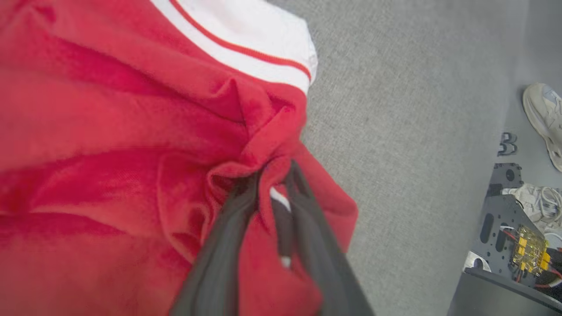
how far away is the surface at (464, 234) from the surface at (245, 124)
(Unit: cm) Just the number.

18

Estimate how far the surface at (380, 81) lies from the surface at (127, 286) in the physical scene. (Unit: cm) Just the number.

18

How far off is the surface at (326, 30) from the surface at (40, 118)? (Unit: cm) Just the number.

16

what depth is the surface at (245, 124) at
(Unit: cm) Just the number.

11

